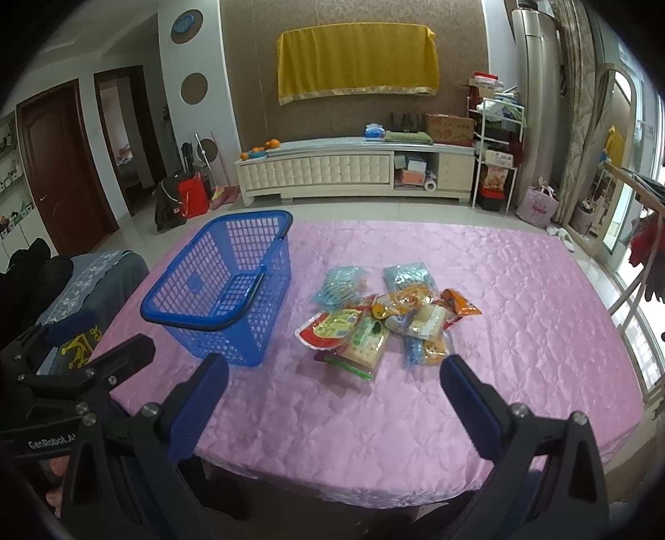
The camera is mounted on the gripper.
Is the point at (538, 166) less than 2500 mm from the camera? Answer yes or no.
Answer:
yes
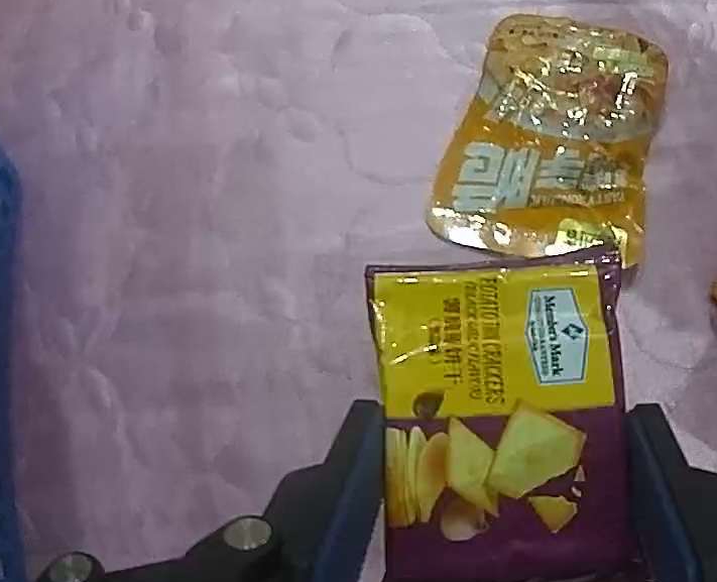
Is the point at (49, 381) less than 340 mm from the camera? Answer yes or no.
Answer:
yes
